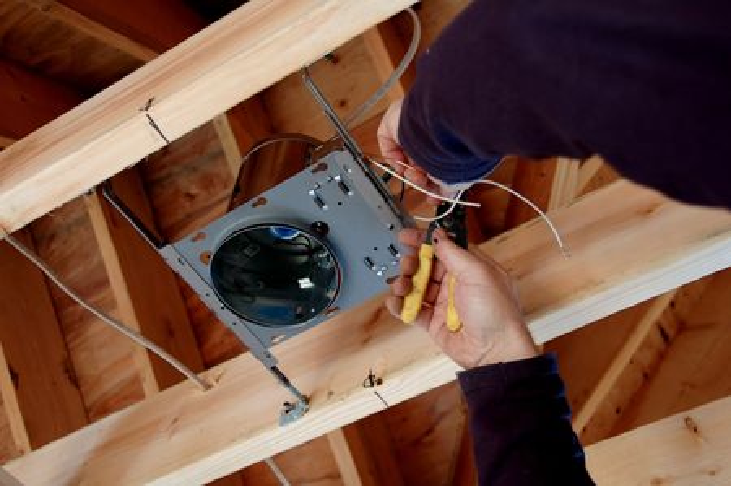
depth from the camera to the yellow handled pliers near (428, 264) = 128.7 cm
